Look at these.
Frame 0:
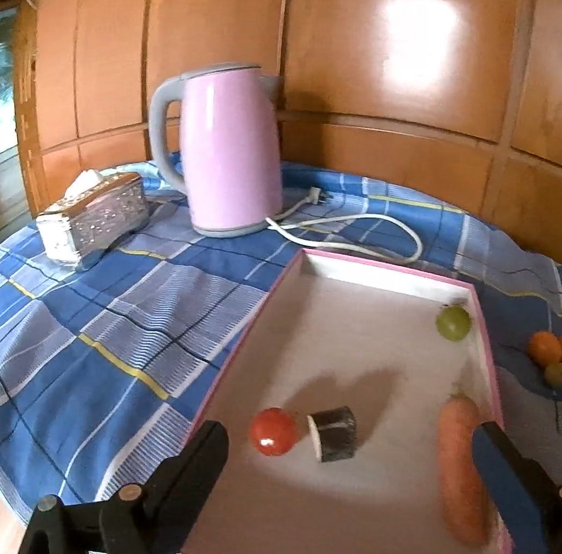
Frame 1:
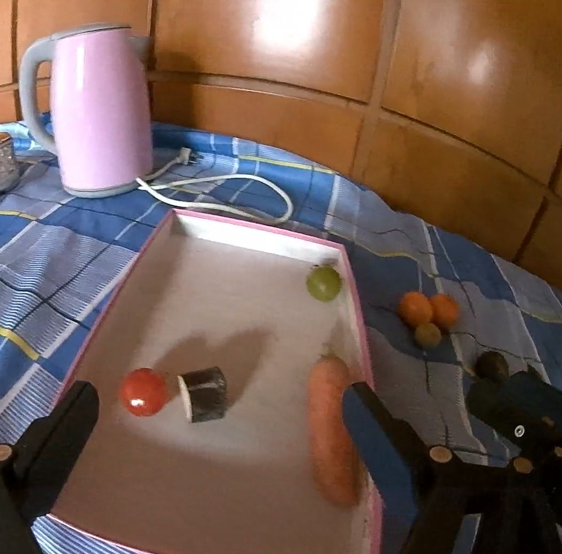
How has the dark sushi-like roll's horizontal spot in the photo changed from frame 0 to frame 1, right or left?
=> left
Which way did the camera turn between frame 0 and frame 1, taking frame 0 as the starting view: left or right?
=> right
